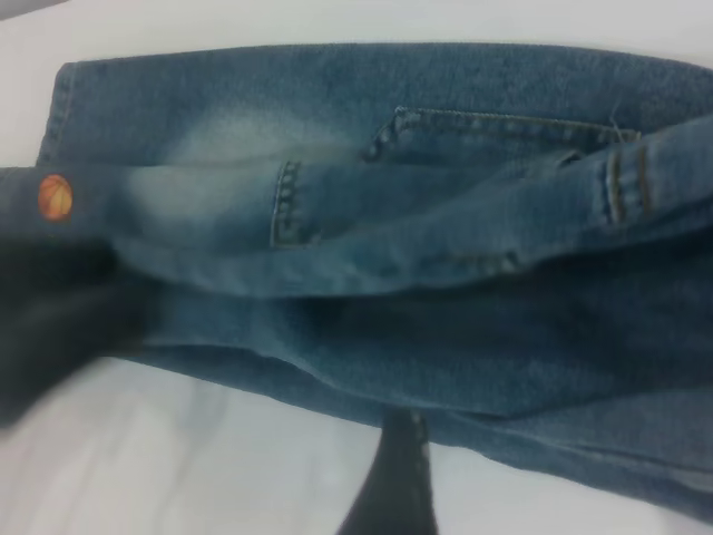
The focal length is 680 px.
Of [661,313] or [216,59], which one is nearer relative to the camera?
[661,313]

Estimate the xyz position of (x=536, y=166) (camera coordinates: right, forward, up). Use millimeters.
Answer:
(71, 260, 41)

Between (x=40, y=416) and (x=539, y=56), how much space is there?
331 mm

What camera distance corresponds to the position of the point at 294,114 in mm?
330

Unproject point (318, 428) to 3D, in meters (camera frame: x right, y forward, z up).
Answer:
(-0.014, 0.296, -0.068)

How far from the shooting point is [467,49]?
287mm

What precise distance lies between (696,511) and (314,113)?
0.739 feet

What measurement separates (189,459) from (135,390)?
5.4 cm

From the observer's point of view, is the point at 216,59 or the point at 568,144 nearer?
the point at 568,144

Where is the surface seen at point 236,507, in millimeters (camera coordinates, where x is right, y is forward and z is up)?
(-52, 311, -107)

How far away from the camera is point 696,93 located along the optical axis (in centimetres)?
23.7

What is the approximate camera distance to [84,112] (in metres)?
0.398

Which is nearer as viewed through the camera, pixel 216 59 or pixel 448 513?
pixel 448 513

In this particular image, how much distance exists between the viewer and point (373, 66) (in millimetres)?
311

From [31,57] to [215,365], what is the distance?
0.926ft

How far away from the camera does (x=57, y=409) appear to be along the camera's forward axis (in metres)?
0.391

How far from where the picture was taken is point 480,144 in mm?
277

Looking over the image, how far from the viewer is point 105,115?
38.8 centimetres

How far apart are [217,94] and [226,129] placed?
2.2 cm

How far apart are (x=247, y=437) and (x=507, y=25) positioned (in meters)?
0.214

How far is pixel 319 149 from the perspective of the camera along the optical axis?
31.9cm
